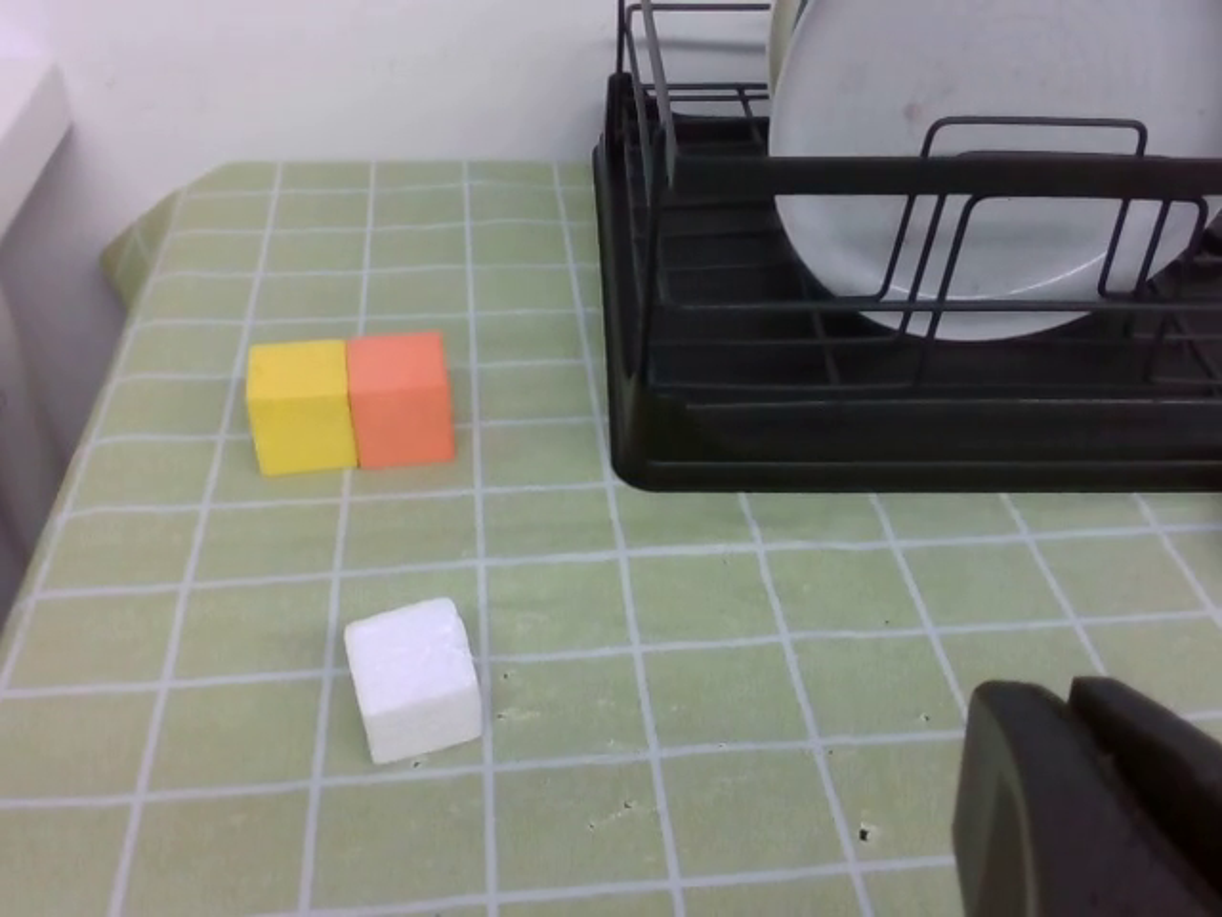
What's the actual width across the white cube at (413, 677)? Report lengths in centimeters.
3.6 cm

